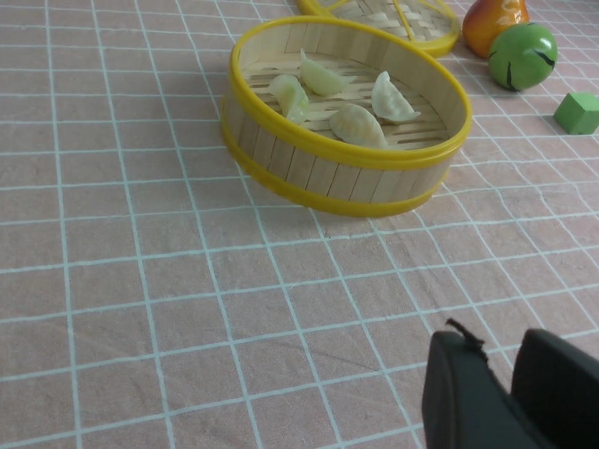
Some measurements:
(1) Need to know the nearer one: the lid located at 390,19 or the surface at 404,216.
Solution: the surface at 404,216
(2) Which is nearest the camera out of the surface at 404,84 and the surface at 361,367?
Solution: the surface at 361,367
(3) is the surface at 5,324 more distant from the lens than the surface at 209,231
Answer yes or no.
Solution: no
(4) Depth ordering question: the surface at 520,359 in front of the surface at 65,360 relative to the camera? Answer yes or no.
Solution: yes
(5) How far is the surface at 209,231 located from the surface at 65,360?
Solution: 0.145m
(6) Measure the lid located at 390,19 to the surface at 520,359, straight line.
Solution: 0.694m
